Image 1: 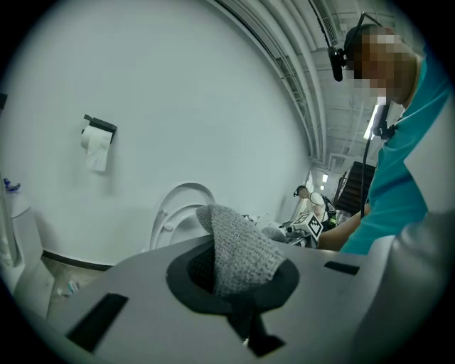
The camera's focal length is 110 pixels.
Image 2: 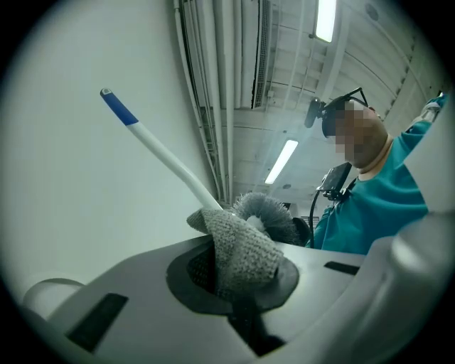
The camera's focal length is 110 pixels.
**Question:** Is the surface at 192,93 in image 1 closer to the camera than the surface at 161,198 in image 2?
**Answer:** yes

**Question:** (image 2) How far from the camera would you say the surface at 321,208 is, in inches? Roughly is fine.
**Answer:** about 122 in

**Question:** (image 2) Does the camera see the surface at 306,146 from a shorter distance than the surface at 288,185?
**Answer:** yes

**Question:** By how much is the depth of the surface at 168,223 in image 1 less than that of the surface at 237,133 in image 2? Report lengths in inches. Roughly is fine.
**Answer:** 55 in

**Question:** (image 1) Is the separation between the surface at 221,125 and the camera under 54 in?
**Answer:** yes

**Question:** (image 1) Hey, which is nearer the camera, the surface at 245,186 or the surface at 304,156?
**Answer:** the surface at 245,186

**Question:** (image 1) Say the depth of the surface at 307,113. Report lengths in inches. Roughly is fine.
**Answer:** about 58 in

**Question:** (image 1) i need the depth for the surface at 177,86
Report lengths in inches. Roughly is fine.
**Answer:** about 20 in

